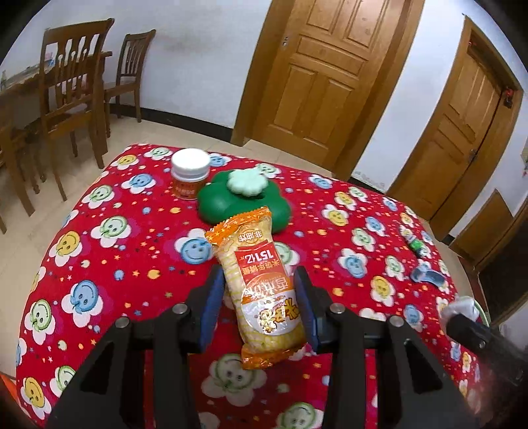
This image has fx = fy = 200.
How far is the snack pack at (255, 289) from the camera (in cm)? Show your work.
Actual span: about 3.5 cm
Edges: (230, 297), (290, 279)
Apparent span = sqrt((290 - 230)^2 + (297 - 279)^2) = 63 px
Depth = focal length * actual span / apparent span = 200 * 3.5 / 63 = 11.1 cm
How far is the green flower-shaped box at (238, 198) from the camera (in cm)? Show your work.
Actual span: about 9.2 cm
Edges: (198, 194), (289, 205)
Apparent span = sqrt((289 - 198)^2 + (205 - 194)^2) = 92 px
Depth = focal length * actual span / apparent span = 200 * 9.2 / 92 = 20.0 cm
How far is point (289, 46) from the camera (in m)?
1.113
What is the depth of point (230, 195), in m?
0.188
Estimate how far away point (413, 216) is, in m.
0.340
